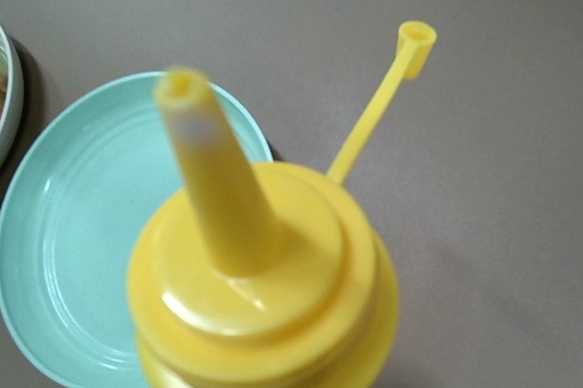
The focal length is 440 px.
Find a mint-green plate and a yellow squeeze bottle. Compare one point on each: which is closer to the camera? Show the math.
Mint-green plate: at (97, 172), depth ~ 30.3 cm
Yellow squeeze bottle: at (264, 287), depth ~ 6.6 cm
Depths: 6.6 < 30.3
Answer: yellow squeeze bottle
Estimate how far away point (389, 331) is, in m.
0.085
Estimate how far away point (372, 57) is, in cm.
27.9
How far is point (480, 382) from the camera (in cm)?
22.3
